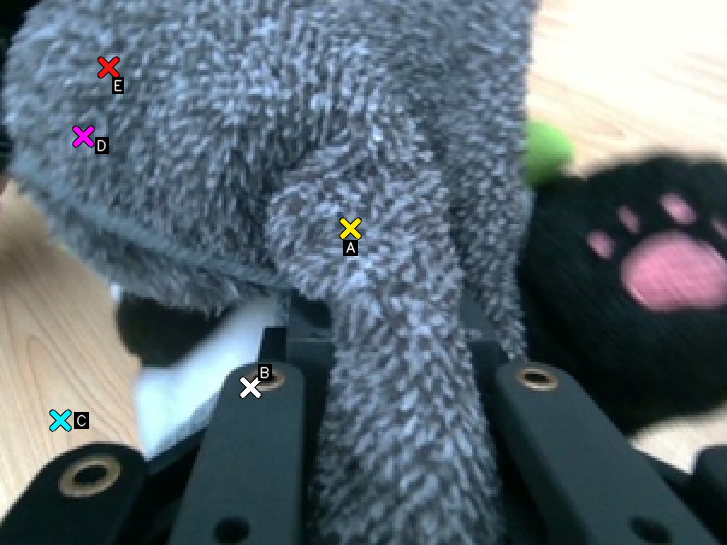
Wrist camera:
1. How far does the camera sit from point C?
about 21.4 centimetres
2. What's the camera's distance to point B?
about 7.1 centimetres
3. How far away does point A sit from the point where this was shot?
about 8.4 centimetres
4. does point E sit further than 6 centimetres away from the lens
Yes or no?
yes
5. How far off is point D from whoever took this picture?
about 8.8 centimetres
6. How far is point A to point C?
about 20.2 centimetres
